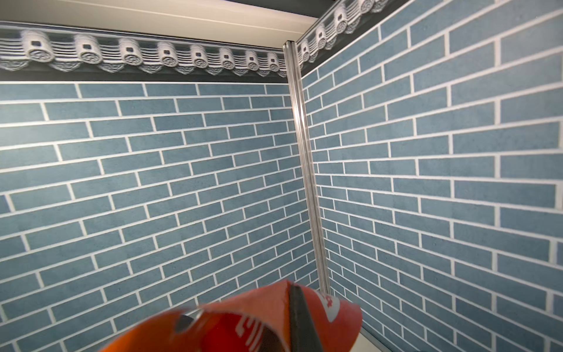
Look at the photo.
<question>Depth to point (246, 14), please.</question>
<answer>About 49.9 centimetres.</answer>
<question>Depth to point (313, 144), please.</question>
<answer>About 72.1 centimetres.</answer>
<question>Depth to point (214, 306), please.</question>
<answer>About 7.8 centimetres.</answer>
